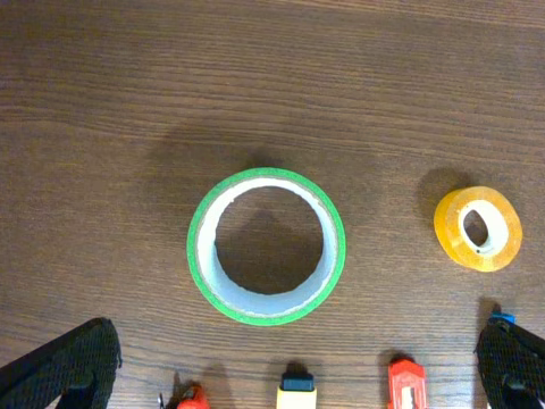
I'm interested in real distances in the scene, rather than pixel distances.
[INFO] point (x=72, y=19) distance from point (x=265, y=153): 16.7 centimetres
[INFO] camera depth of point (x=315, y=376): 25.5 centimetres
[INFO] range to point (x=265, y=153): 26.3 centimetres
